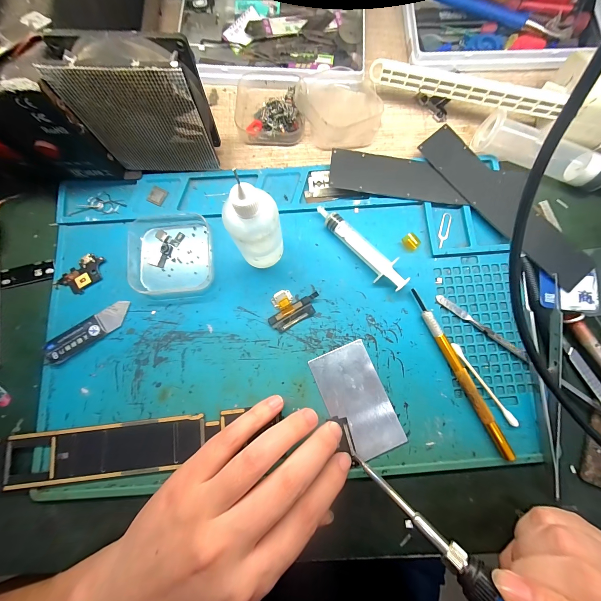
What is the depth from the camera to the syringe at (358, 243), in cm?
21.0
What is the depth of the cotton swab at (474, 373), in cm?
19.4
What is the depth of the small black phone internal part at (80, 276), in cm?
20.8
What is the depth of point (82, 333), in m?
0.20
